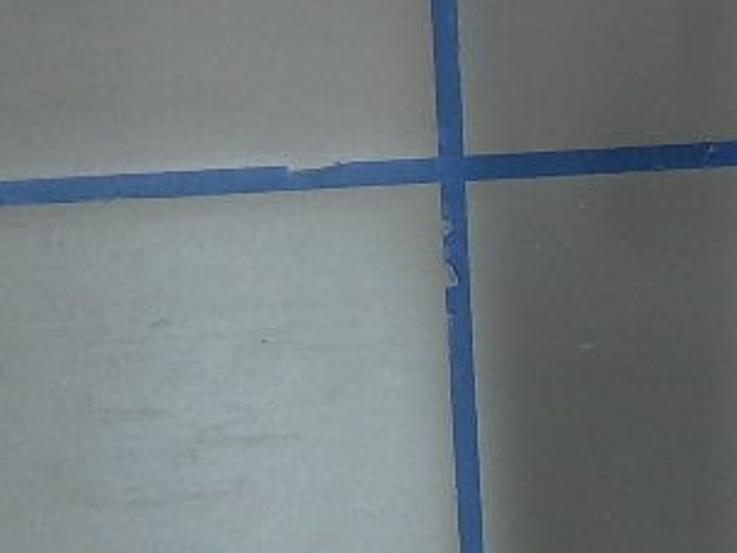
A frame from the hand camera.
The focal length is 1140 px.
- How far off is the spot at pixel (x=8, y=441) from the spot at pixel (x=390, y=307)?
[a] 11.3 cm
[b] 35.7 cm
[c] 16.6 cm
[d] 24.3 cm
- [c]
- Can you tell how far the spot at pixel (x=606, y=57) is from the camera?
[a] 61.2 cm
[b] 43.3 cm
- [b]
- Tell me how far into the scene the spot at pixel (x=15, y=370) sits, measured from the camera.
[a] 243.8 cm
[b] 81.3 cm
[c] 140.8 cm
[d] 46.9 cm
- [d]
- I'd like the distance from the camera to the spot at pixel (x=564, y=495).
[a] 15.4 cm
[b] 46.1 cm
[c] 79.5 cm
[d] 26.7 cm
- [b]
- Range to the spot at pixel (x=390, y=307)?
[a] 23.7 cm
[b] 12.4 cm
[c] 45.4 cm
- [c]
- how far the spot at pixel (x=449, y=89) from the spot at pixel (x=654, y=211)
[a] 9.3 cm
[b] 4.4 cm
[c] 2.1 cm
- [a]
- The spot at pixel (x=654, y=211) is how far from the camera?
[a] 80.6 cm
[b] 147.6 cm
[c] 44.0 cm
[d] 24.0 cm
- [c]
